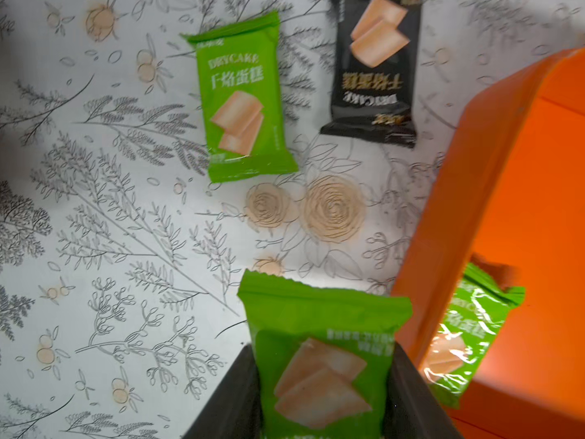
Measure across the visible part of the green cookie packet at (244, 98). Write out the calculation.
Physical size ~ 4.4 cm
Endpoints: (202, 106), (280, 92)
Apparent size = sqrt((280 - 202)**2 + (106 - 92)**2) = 79 px
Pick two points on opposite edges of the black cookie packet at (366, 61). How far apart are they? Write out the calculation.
Physical size ~ 4.2 cm
Endpoints: (335, 59), (415, 66)
Apparent size = sqrt((415 - 335)**2 + (66 - 59)**2) = 80 px
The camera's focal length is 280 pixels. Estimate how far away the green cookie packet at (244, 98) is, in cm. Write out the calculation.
Depth = focal length * physical size / apparent size = 280 * 4.4 / 79 = 15.6 cm
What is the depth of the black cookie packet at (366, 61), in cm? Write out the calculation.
Depth = focal length * physical size / apparent size = 280 * 4.2 / 80 = 14.7 cm
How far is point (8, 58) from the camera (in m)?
0.172
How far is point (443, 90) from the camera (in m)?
0.158
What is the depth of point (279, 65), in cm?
16.3
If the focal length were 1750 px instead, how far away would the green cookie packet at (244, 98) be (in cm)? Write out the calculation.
Depth = focal length * physical size / apparent size = 1750 * 4.4 / 79 = 97.5 cm
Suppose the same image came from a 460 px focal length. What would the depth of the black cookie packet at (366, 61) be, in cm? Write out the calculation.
Depth = focal length * physical size / apparent size = 460 * 4.2 / 80 = 24.1 cm
